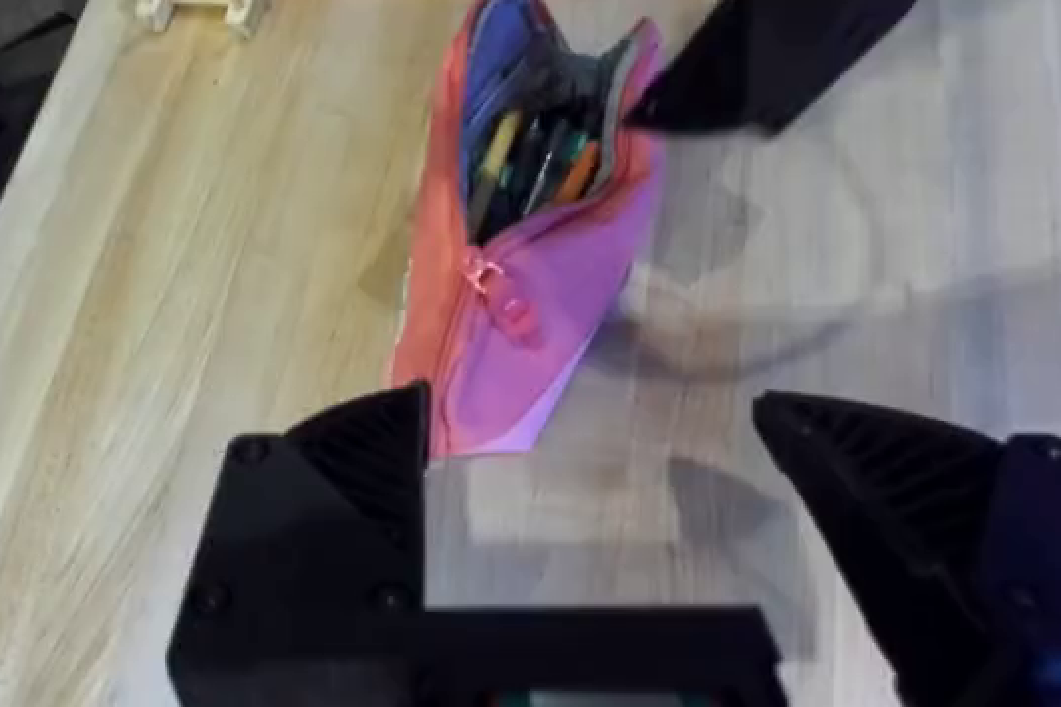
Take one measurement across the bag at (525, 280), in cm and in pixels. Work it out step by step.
Actual size ≈ 21.6 cm
Opposite edges: (499, 451), (562, 41)
Size in pixels = √((562 − 499)² + (451 − 41)²) = 415 px
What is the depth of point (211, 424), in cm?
38.7
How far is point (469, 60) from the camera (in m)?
0.334
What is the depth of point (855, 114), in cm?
38.6
